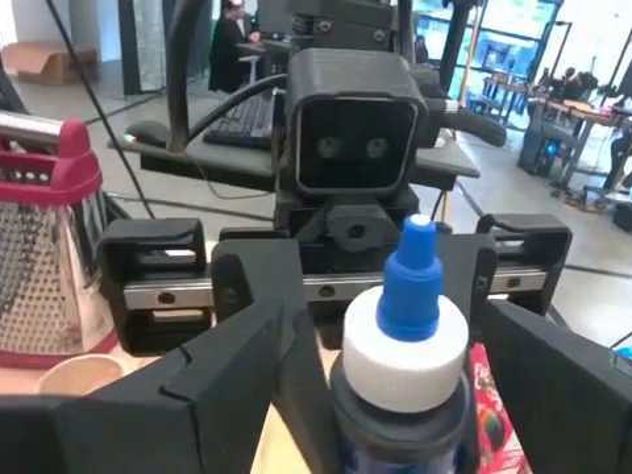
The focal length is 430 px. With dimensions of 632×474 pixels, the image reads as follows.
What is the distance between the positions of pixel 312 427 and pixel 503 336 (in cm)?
5.4

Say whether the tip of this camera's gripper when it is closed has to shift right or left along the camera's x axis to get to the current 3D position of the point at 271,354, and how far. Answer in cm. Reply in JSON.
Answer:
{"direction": "left", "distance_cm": 3.0}

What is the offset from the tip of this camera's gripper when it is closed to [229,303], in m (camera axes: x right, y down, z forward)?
(-0.051, 0.005, 0.050)

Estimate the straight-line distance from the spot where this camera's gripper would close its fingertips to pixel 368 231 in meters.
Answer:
0.07

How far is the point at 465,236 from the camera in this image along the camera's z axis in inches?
6.28

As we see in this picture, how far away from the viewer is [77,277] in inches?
17.59

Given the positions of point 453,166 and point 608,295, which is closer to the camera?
point 453,166

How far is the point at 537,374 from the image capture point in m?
0.08

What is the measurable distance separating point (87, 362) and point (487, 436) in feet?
1.10

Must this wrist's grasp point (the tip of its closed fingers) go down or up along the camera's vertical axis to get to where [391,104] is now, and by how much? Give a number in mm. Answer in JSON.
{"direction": "up", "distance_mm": 67}

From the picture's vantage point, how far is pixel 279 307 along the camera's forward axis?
4.05 inches

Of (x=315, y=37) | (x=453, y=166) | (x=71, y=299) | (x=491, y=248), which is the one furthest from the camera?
(x=453, y=166)

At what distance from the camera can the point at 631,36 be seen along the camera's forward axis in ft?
14.21

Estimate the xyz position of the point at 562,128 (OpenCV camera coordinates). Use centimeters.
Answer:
(262.0, -115.4, 429.9)

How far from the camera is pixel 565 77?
4.41 meters

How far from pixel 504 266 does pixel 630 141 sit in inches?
176.38

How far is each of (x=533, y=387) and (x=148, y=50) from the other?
5.20 m

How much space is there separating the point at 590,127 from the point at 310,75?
492.0cm

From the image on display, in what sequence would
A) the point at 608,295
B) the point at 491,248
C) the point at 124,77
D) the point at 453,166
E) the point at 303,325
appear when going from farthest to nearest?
1. the point at 124,77
2. the point at 608,295
3. the point at 453,166
4. the point at 491,248
5. the point at 303,325

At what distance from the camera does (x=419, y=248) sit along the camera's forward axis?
0.08 meters

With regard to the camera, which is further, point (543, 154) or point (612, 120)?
point (543, 154)

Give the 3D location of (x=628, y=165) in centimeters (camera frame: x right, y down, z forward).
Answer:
(288.0, -66.2, 367.0)

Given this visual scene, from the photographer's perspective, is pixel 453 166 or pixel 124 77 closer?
pixel 453 166

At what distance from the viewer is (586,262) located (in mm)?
2843

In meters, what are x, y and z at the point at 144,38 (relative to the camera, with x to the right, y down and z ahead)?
(-1.733, -2.014, 4.476)

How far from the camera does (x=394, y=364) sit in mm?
86

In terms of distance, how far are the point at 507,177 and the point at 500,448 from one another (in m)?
4.55
